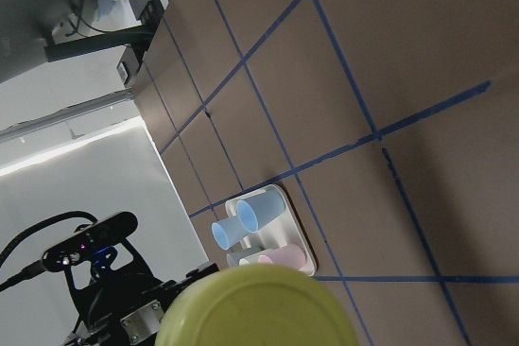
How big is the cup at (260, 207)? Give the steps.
Actual span ≈ 10.3 cm
Opposite edges: (240, 220), (280, 195)
Span in pixels = √((280 − 240)² + (220 − 195)²) = 47 px
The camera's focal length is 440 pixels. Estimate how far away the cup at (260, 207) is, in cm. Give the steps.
Depth = focal length × actual span / span in pixels = 440 × 10.3 / 47 = 96.4 cm
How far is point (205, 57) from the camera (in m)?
0.980
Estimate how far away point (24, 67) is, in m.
1.220
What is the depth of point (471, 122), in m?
0.519
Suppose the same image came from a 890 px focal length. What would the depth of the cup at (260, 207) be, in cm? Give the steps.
Depth = focal length × actual span / span in pixels = 890 × 10.3 / 47 = 195.0 cm
